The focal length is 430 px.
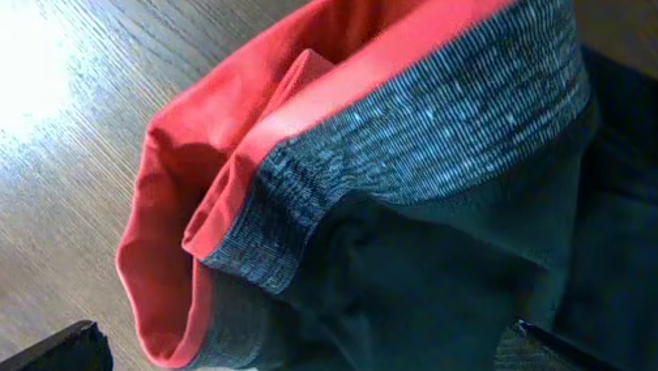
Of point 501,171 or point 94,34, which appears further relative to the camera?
point 94,34

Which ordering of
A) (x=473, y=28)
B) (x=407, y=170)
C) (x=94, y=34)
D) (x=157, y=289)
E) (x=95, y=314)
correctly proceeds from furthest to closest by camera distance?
(x=95, y=314) > (x=94, y=34) > (x=157, y=289) > (x=407, y=170) > (x=473, y=28)

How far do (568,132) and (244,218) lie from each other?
10.1 centimetres

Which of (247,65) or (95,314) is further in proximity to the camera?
(95,314)

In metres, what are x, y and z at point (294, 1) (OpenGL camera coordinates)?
(-0.016, 0.085, -0.195)

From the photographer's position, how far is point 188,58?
0.692 ft

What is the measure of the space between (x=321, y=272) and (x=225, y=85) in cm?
8.5

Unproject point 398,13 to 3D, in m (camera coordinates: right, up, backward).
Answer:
(0.025, 0.061, -0.154)

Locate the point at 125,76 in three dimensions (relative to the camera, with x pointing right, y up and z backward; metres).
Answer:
(-0.109, 0.058, -0.220)

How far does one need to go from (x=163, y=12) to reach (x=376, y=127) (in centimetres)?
15.0

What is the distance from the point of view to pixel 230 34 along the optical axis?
0.204 meters

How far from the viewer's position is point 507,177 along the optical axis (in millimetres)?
113

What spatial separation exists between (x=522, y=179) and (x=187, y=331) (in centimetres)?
11.7

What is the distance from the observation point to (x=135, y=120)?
0.226m

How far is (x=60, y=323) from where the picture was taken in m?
0.278

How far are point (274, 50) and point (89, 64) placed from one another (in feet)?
0.422

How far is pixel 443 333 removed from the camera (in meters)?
0.161

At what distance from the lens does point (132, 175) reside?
0.236 metres

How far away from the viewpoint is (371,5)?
0.155 m

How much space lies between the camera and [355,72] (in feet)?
0.373

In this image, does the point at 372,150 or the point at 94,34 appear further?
the point at 94,34

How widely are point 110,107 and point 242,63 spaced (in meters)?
0.110

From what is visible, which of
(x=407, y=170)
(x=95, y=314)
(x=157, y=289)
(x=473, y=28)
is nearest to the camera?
(x=473, y=28)
